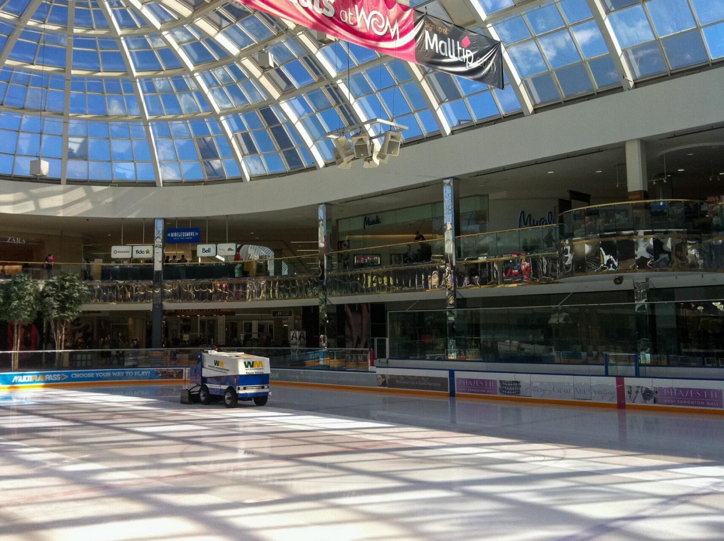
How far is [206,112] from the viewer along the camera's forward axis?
119 ft

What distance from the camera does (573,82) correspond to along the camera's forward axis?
26219 millimetres

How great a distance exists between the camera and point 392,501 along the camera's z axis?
9648 millimetres

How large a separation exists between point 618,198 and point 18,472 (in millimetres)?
32712

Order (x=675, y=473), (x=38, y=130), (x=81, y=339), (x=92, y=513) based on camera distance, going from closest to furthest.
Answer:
(x=92, y=513), (x=675, y=473), (x=38, y=130), (x=81, y=339)

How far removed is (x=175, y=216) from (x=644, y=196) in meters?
26.0

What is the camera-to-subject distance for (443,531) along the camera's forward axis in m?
8.16

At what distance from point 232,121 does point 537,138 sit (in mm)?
16457

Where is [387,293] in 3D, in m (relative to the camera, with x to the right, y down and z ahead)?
(1.25, 1.09, 33.69)

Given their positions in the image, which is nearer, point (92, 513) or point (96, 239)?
point (92, 513)

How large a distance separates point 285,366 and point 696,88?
20.1m

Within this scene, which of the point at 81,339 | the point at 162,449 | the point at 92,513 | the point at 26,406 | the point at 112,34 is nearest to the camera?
the point at 92,513

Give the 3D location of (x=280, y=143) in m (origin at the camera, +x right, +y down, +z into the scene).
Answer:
(-4.26, -6.65, 36.62)

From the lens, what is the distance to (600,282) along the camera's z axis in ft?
86.2

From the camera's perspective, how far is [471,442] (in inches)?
595

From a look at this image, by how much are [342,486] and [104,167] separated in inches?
1323

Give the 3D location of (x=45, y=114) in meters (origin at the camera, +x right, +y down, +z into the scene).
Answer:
(-16.17, -7.97, 35.69)

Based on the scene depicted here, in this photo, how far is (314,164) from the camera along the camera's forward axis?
3684 cm

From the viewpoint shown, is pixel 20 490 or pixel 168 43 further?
pixel 168 43

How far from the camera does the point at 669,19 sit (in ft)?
74.5

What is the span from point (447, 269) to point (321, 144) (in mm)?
9785

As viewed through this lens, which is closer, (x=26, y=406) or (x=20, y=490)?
(x=20, y=490)

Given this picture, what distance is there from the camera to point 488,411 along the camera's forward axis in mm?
21000
